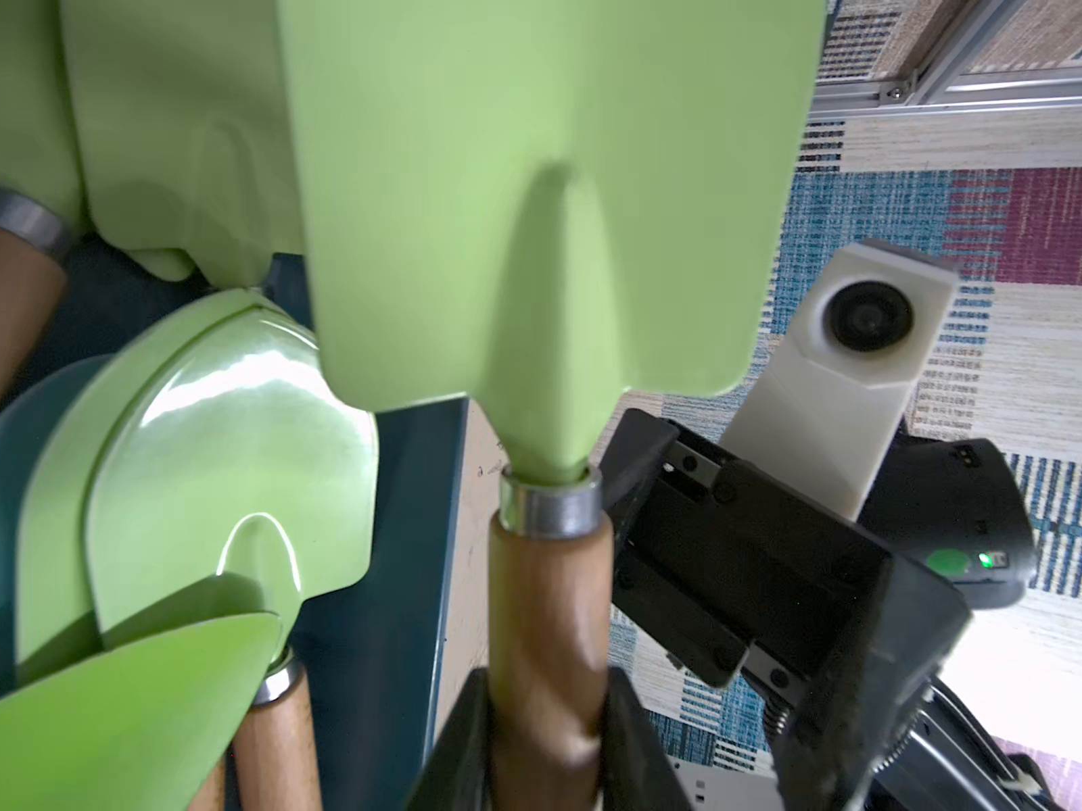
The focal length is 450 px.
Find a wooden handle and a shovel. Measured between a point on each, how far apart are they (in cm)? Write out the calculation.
Wooden handle: pixel (549, 578), depth: about 7.3 cm
Shovel: pixel (544, 159), depth: about 5.6 cm
Difference in the image plane: about 5.5 cm
Depth difference = 7.3 - 5.6 = 1.7 cm
Distance = sqrt(difference in the image plane^2 + depth difference^2) = sqrt(5.5^2 + 1.7^2) = 5.8 cm
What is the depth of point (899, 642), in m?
0.105
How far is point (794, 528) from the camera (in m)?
0.149
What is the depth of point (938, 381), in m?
0.593
